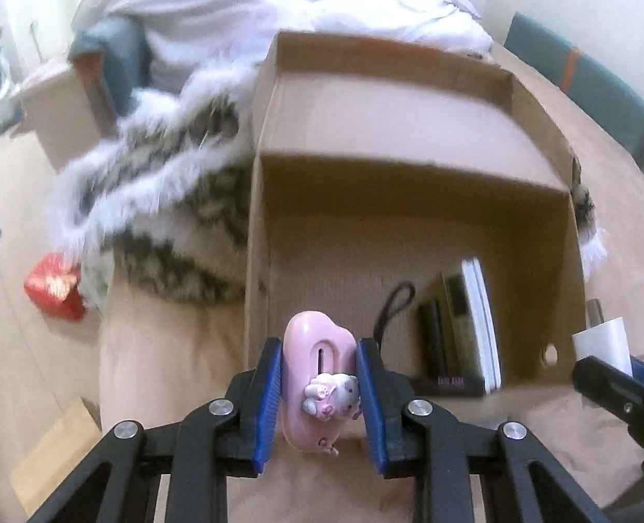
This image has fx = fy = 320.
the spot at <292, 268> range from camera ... 298 millimeters
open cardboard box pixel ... <427, 180>
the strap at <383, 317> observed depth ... 293 millimeters
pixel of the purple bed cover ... not in this picture
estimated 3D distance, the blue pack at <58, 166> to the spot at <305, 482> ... not found
